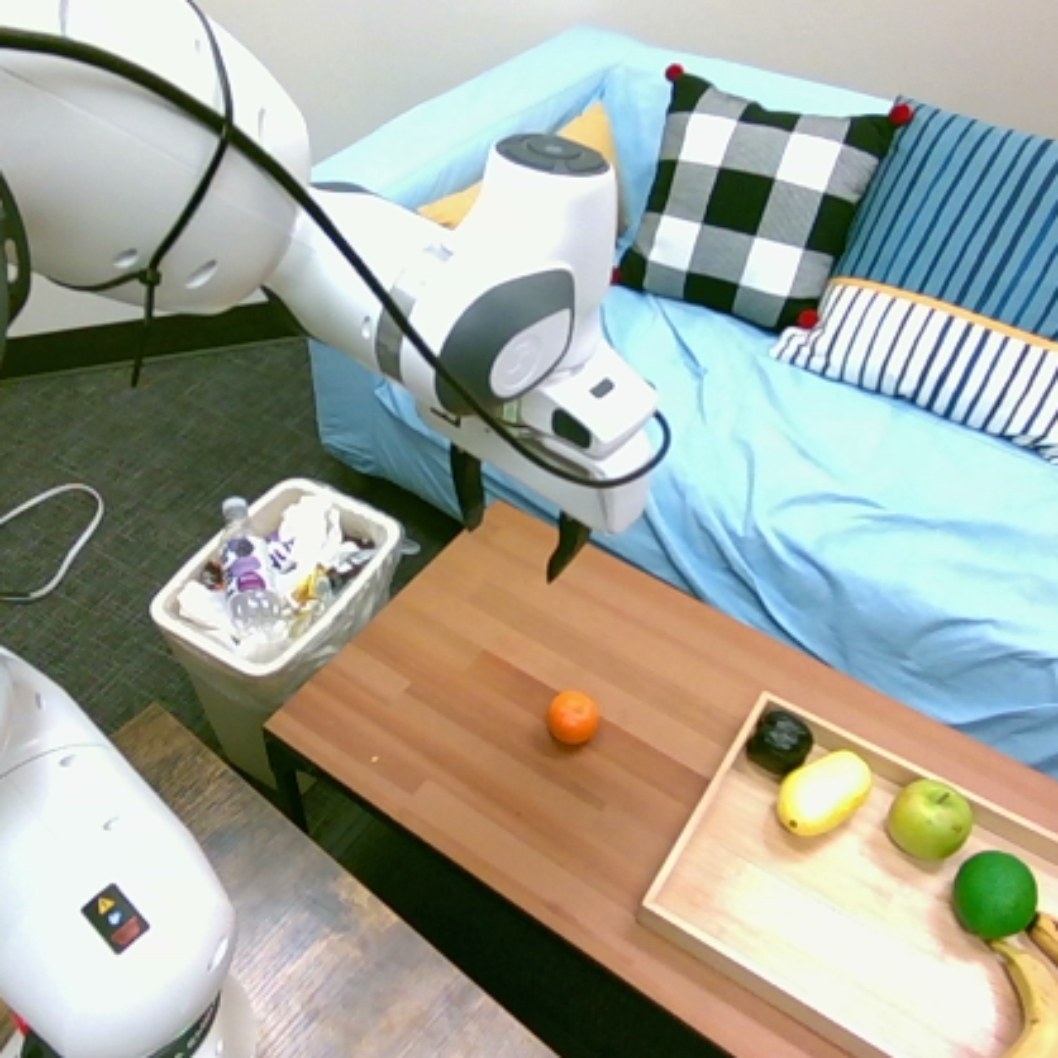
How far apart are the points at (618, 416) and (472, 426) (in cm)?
14.3
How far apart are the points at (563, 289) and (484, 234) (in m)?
0.056
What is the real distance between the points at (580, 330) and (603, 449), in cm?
8.0
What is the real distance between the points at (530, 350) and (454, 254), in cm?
7.1
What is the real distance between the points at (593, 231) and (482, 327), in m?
0.106
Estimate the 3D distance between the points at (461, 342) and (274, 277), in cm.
17.8
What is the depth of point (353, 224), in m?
0.605
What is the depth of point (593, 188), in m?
0.589
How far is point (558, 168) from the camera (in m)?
0.581
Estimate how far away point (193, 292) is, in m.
0.399
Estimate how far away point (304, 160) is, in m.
0.383
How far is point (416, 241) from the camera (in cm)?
59.0
